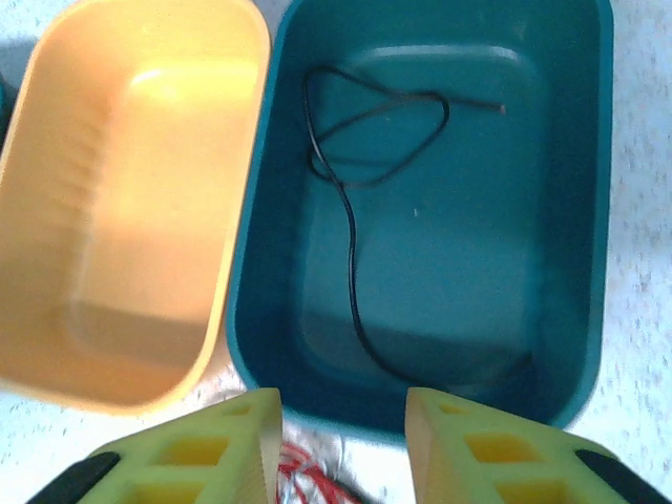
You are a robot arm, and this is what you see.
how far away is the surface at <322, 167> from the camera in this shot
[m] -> Approximately 0.267 m.
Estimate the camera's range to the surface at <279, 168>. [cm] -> The surface at <279, 168> sits about 22.9 cm away.
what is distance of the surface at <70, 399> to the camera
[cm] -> It's 20.8 cm away.
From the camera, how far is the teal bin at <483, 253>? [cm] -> 23.8 cm.
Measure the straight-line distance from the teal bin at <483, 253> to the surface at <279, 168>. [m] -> Somewhere around 0.126 m.
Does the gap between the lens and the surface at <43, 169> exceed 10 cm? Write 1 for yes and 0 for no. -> 1
